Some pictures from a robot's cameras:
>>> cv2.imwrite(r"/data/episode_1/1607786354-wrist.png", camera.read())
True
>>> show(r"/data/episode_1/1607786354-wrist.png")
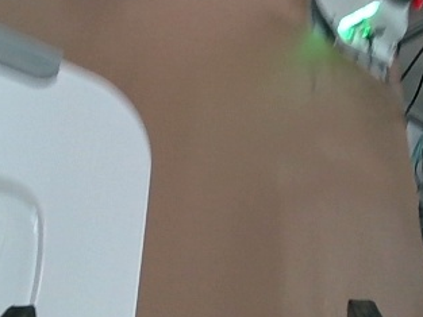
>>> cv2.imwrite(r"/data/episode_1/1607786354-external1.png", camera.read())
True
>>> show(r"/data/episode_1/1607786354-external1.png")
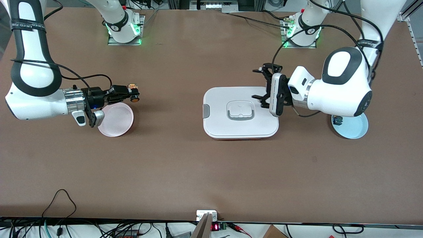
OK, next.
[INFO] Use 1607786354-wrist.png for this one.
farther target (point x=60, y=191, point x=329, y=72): point x=329, y=72
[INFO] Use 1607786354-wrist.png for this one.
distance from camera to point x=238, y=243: 62.3 centimeters
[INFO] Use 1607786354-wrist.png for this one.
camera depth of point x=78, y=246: 36.3 centimeters
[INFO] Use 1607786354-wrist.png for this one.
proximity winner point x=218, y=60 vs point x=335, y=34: point x=218, y=60
